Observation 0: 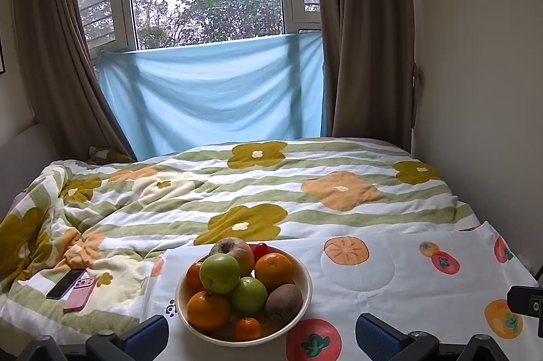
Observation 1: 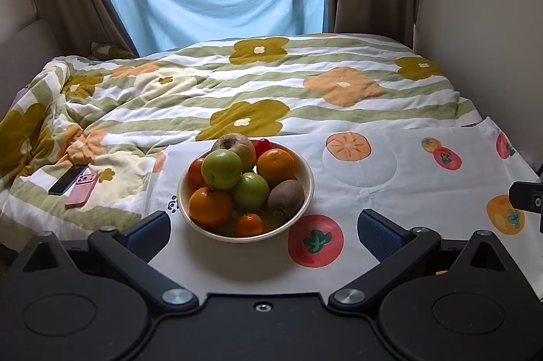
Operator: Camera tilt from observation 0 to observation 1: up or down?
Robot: down
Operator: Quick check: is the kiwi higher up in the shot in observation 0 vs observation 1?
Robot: no
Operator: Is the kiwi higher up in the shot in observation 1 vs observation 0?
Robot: yes
